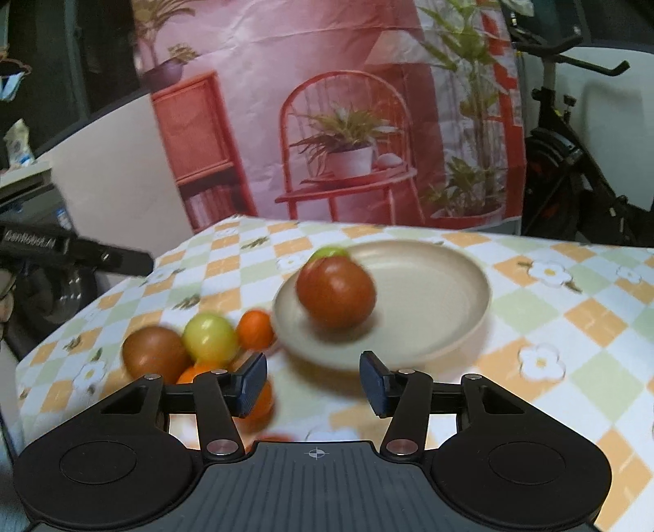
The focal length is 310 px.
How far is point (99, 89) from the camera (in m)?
0.926
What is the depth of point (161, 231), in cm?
116.0
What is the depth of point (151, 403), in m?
0.068
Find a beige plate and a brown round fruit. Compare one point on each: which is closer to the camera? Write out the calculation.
Beige plate: at (432, 292), depth ≈ 27.2 cm
Brown round fruit: at (337, 292), depth ≈ 22.9 cm
Compare the depths: 22.9 < 27.2
Closer: brown round fruit
